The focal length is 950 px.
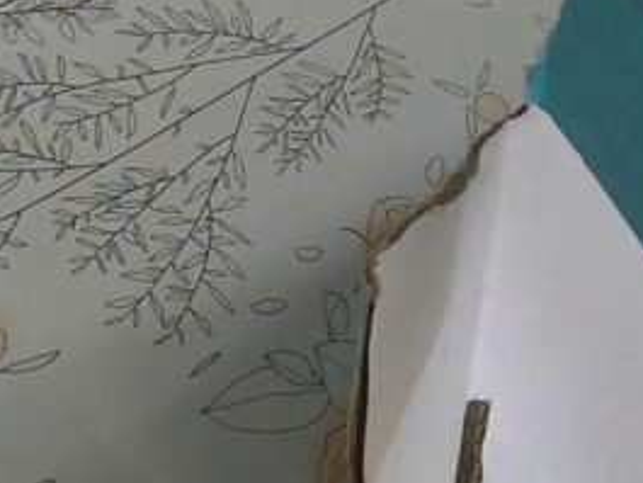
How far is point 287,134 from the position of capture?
8.60 inches

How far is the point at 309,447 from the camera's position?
0.629 feet

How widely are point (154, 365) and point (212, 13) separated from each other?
87 millimetres

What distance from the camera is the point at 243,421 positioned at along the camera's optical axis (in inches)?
7.49

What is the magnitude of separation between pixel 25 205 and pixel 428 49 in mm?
107

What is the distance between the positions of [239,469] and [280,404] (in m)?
0.016

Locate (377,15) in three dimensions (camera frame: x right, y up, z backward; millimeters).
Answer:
(14, 57, -239)

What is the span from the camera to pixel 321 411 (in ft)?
0.641

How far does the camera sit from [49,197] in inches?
7.74

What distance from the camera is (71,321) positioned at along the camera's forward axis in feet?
0.617

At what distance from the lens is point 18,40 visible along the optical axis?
0.208 m

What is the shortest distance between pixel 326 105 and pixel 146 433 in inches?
3.46

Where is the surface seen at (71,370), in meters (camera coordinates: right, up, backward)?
(-0.049, -0.025, -0.185)

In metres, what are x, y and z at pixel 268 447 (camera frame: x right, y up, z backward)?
(-0.011, -0.041, -0.189)

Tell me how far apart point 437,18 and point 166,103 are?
77 mm

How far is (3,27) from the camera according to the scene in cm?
20.9

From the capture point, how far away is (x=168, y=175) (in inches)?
8.12

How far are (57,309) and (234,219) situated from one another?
4.2 centimetres
